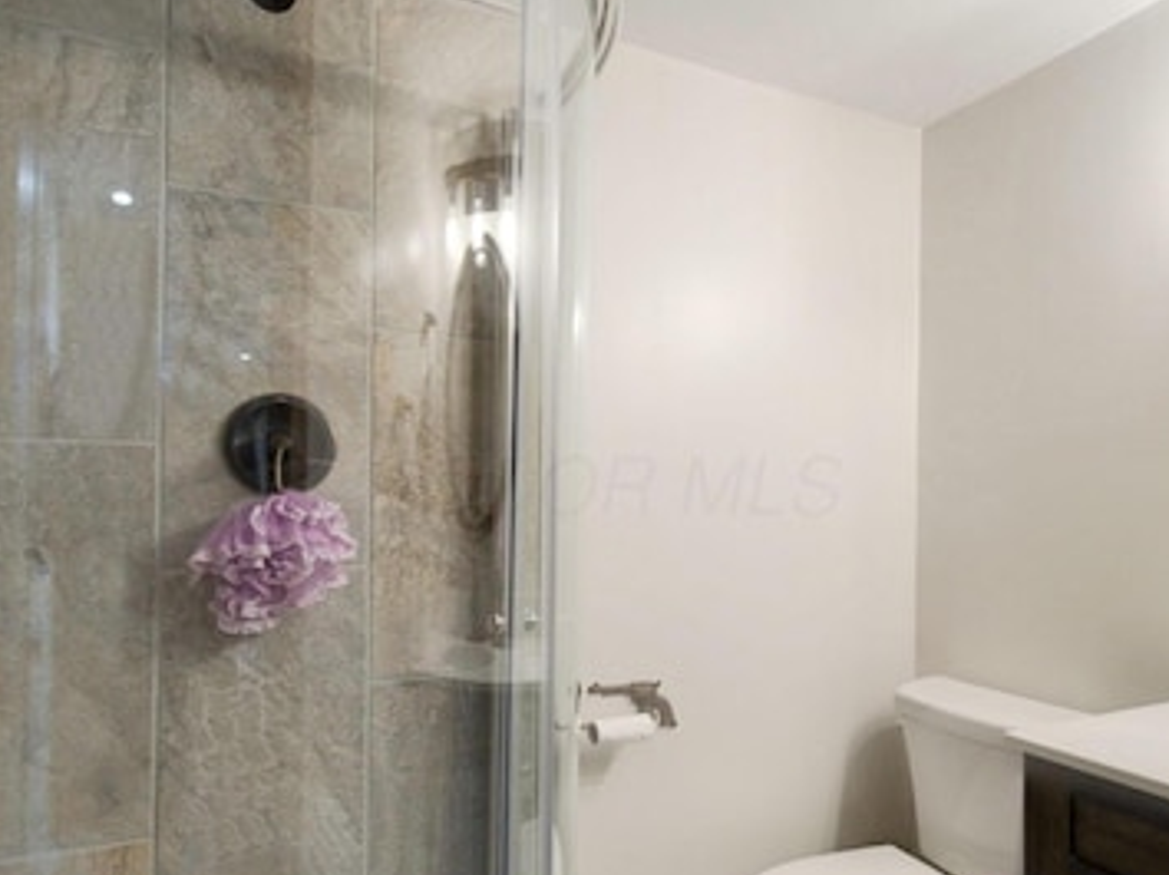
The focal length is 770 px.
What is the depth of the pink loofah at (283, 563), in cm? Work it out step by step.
Opposite edges: (196, 582), (346, 515)
True size: about 23.1 cm
Size in pixels = sqrt((346 - 196)^2 + (582 - 515)^2) = 164 px
Distance from the camera = focal length * true size / size in pixels = 770 * 23.1 / 164 = 108.5 cm
